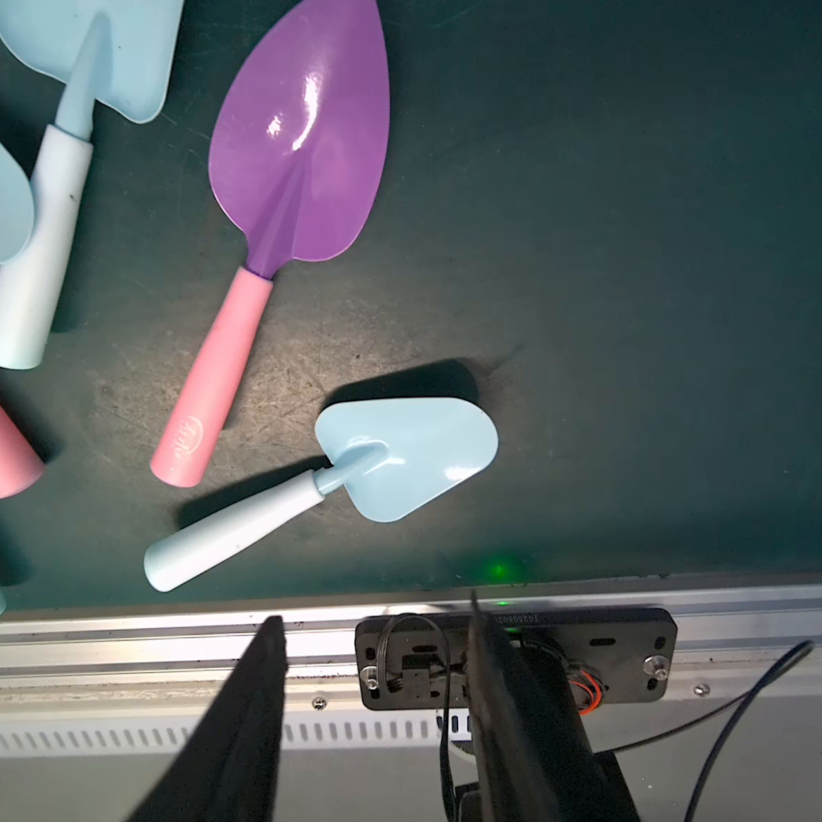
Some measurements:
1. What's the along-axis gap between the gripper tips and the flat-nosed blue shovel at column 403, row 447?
roughly 5.6 in
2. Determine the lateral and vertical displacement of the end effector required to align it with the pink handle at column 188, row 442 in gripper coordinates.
3.4 in to the left, 1.4 in down
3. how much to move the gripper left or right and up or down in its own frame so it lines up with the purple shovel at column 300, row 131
1.2 in to the left, 3.4 in up
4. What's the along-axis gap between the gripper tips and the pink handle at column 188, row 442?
roughly 5.0 in
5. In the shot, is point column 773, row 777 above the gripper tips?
no
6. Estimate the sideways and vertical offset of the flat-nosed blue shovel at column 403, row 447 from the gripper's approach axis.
0.6 in to the right, 1.9 in down
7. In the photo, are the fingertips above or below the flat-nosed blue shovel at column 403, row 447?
below
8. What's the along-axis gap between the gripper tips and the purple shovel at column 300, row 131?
roughly 6.3 in
